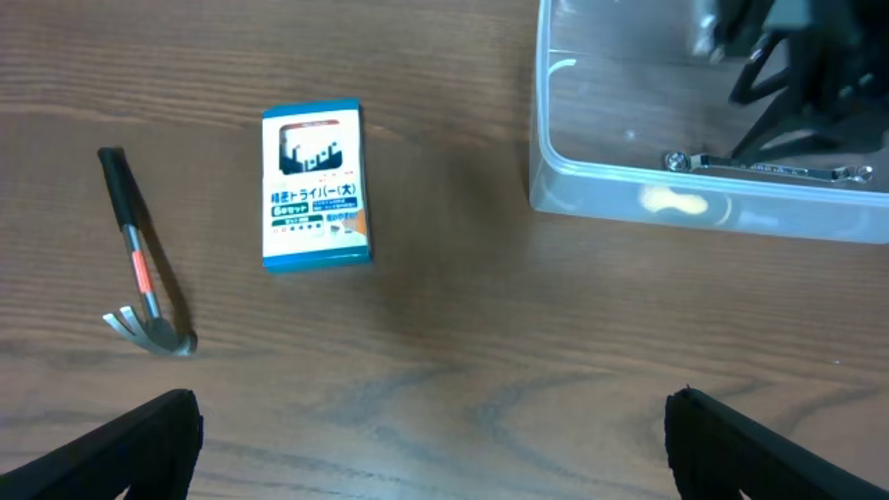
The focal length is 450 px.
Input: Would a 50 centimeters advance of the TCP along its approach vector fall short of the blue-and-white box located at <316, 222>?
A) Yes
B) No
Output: B
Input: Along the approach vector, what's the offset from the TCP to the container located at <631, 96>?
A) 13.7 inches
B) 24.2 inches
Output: A
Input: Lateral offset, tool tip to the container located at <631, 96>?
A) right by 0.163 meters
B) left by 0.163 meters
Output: A
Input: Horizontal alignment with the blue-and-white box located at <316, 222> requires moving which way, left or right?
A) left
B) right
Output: A
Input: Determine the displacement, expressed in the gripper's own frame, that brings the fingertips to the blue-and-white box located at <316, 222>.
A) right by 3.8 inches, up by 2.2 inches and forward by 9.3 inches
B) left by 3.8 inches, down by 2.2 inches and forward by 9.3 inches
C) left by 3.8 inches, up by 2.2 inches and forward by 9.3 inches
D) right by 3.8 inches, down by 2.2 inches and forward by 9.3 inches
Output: B
